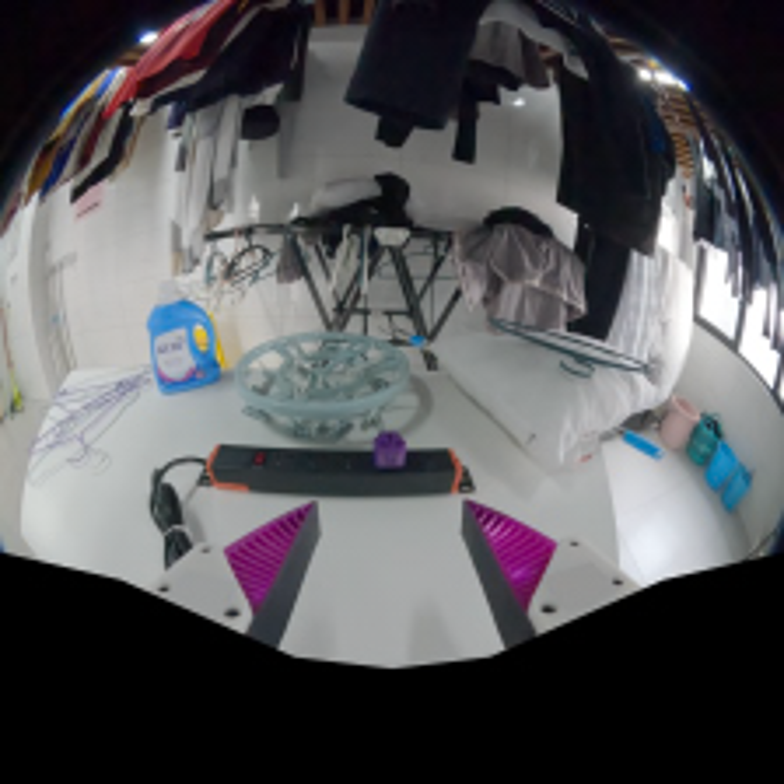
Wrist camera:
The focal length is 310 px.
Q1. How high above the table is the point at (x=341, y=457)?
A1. It's 0.041 meters up.

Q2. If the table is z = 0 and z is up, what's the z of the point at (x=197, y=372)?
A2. It's 0.037 meters up.

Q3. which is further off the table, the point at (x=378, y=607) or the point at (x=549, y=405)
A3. It's the point at (x=549, y=405).

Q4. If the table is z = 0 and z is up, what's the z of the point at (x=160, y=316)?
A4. It's 0.167 meters up.

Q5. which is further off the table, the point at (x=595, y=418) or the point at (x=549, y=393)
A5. The point at (x=549, y=393) is higher.

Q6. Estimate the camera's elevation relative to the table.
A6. It's 0.303 meters up.

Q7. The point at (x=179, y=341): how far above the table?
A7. It's 0.111 meters up.

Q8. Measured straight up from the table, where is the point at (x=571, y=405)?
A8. It's 0.115 meters up.

